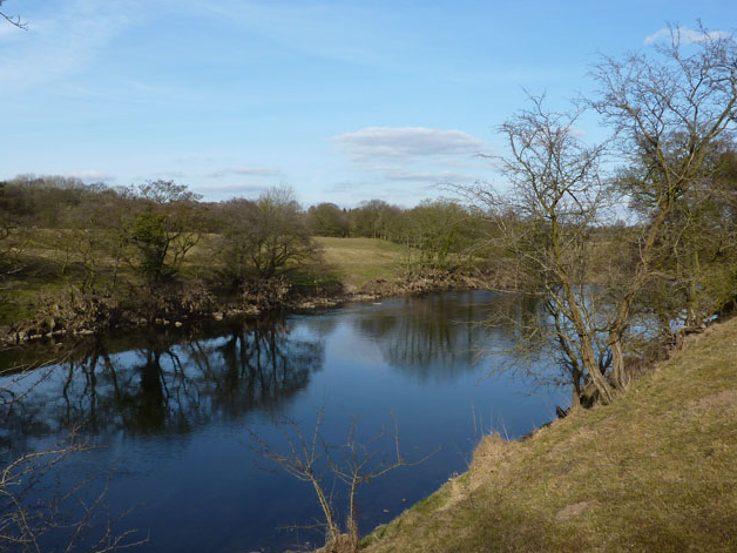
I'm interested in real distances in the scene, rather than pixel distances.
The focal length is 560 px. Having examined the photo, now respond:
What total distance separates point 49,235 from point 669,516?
38.3 m

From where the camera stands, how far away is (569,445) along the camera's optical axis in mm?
10908

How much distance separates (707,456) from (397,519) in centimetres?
589

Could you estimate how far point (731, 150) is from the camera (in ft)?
74.3

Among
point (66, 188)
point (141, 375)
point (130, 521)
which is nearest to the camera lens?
point (130, 521)

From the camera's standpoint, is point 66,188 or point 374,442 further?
point 66,188

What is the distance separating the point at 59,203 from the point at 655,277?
4499 cm

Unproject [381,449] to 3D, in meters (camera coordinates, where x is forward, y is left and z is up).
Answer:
(16.92, -0.39, -5.21)

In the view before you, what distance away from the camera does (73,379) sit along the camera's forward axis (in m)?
24.1

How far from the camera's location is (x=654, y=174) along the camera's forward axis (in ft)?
56.9

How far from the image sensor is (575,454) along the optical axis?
1026 cm

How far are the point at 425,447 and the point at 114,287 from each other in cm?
2626

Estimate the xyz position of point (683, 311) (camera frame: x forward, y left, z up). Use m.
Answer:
(19.67, -10.76, -1.21)

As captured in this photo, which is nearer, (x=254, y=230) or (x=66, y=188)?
(x=254, y=230)

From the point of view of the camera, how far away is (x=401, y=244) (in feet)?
212

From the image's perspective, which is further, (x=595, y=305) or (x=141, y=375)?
(x=141, y=375)

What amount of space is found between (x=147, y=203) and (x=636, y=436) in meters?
34.6

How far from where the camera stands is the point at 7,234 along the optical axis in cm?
3123

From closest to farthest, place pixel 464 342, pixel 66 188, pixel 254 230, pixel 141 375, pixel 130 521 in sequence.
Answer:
1. pixel 130 521
2. pixel 141 375
3. pixel 464 342
4. pixel 254 230
5. pixel 66 188

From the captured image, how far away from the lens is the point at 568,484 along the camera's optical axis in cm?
904

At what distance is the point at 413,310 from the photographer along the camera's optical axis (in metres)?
42.6

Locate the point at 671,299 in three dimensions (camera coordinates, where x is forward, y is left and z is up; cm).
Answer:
(1799, -948, -74)

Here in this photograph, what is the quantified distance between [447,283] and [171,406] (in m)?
38.9
